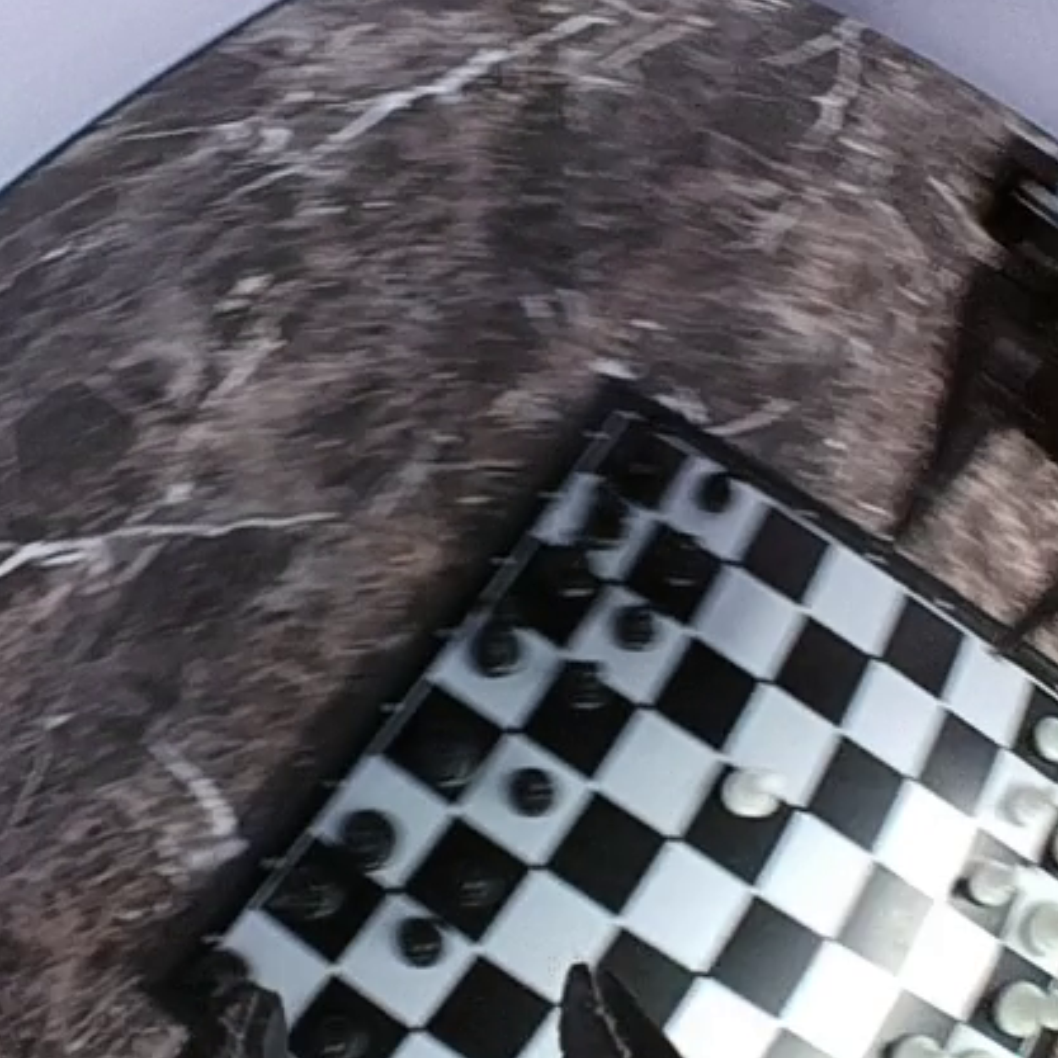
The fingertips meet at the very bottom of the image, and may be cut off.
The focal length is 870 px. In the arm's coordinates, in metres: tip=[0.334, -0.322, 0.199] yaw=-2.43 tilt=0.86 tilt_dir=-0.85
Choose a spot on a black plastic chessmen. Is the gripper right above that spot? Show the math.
Black plastic chessmen: pixel (366, 830)
Where the gripper would land: (431, 971)
Error right in the picture ≈ -0.020 m
Error up in the picture ≈ 0.045 m
Picture right, in the arm's axes = (cos(yaw), sin(yaw)) = (cos(-2.43), sin(-2.43)) = (-0.757, -0.653)
Picture up, in the arm's axes = (-sin(yaw), cos(yaw)) = (0.653, -0.757)
Move = error right × picture right + error up × picture up = -0.020 × (-0.757, -0.653) + 0.045 × (0.653, -0.757) = (0.045, -0.021) m
Goal = tip + move = (0.334, -0.322) + (0.045, -0.021) = (0.379, -0.343) m
Distance to move = √(0.045² + (-0.021)²) = 0.050 m
Lined up (within 0.02 m)? 0.050 ≥ 0.02, so no
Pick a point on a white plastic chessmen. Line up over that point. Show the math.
White plastic chessmen: pixel (1026, 1008)
Where the gripper would land: (431, 971)
Error right in the picture ≈ 0.200 m
Error up in the picture ≈ -0.038 m
Picture right, in the arm's axes = (cos(yaw), sin(yaw)) = (cos(-2.43), sin(-2.43)) = (-0.757, -0.653)
Picture up, in the arm's axes = (-sin(yaw), cos(yaw)) = (0.653, -0.757)
Move = error right × picture right + error up × picture up = 0.200 × (-0.757, -0.653) + (-0.038) × (0.653, -0.757) = (-0.176, -0.102) m
Goal = tip + move = (0.334, -0.322) + (-0.176, -0.102) = (0.158, -0.424) m
Distance to move = √((-0.176)² + (-0.102)²) = 0.203 m
Already lined up (within 0.02 m)? 0.203 ≥ 0.02, so no
